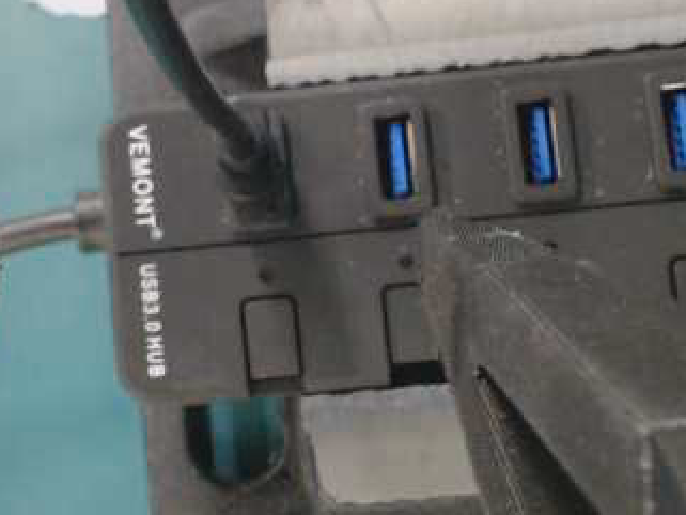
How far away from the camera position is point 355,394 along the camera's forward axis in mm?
205

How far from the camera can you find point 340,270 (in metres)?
0.205

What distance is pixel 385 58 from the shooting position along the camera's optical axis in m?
0.209

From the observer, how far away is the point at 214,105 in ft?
0.478

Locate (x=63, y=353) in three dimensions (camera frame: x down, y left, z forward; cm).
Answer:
(1.8, 5.3, 26.0)

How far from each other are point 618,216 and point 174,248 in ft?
0.213

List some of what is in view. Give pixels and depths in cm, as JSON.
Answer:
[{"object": "USB", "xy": [257, 178], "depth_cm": 18.5}]

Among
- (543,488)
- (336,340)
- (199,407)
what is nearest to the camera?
(543,488)

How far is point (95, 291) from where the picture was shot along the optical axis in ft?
0.858

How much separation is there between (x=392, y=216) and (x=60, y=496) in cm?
9.5

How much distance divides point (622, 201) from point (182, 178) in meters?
0.064

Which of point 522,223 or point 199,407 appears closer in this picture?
point 522,223

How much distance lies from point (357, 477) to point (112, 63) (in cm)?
9.8

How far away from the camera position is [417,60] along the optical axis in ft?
0.687

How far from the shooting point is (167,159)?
20.6 cm

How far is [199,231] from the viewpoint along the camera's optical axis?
0.672 feet

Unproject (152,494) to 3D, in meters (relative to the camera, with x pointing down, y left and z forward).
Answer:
(0.043, 0.034, 0.251)

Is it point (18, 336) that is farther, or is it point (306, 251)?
point (18, 336)
